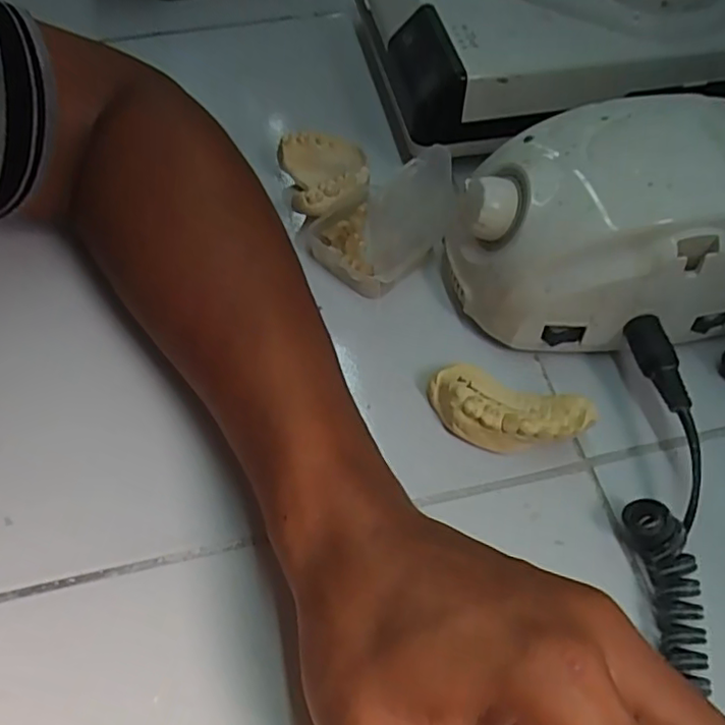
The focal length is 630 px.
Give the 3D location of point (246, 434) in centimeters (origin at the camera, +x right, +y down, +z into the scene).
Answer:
(-4.3, 2.7, 23.6)

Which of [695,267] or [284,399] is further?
[695,267]

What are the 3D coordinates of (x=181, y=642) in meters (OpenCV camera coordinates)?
(-0.069, 0.107, 0.241)

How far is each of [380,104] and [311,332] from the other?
0.694 feet

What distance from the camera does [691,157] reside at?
0.262 m

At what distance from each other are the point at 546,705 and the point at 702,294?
198 millimetres

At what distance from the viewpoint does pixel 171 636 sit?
242 millimetres

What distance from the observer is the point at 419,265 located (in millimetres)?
335

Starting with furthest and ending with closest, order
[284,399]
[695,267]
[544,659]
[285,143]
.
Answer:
[285,143] → [695,267] → [284,399] → [544,659]

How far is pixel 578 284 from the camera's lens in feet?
0.892

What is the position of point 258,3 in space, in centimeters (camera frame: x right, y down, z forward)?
(-7.9, -27.1, 47.5)

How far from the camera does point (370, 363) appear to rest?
30.8 cm

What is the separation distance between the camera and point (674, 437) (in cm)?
28.6

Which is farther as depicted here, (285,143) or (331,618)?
(285,143)

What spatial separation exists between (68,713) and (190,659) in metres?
0.045

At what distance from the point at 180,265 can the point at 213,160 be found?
6.1 cm

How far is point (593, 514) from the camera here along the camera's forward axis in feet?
0.885

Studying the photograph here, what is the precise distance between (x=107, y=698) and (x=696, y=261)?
0.952 feet

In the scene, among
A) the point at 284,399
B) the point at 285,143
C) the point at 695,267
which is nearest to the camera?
the point at 284,399

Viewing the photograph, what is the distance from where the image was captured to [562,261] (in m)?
0.271

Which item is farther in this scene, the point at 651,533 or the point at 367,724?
the point at 651,533

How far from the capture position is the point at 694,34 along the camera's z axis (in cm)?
33.0
